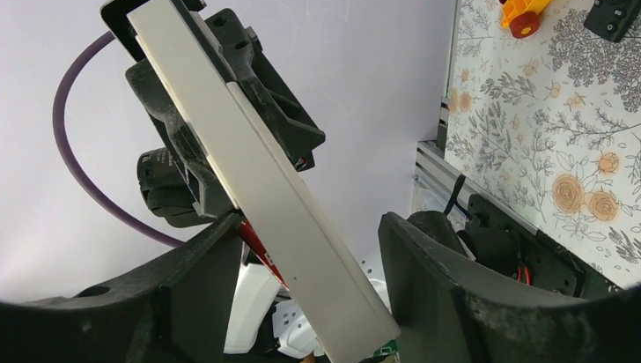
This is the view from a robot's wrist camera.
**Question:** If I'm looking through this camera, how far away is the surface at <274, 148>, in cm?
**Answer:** ~12.7 cm

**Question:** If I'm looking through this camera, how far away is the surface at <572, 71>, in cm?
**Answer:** ~36.6 cm

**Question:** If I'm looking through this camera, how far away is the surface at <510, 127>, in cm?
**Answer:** ~46.5 cm

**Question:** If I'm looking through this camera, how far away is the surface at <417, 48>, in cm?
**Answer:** ~66.5 cm

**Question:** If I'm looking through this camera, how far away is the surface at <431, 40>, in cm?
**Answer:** ~66.2 cm

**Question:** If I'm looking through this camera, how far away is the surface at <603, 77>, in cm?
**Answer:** ~33.4 cm

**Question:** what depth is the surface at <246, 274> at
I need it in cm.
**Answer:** ~37.8 cm

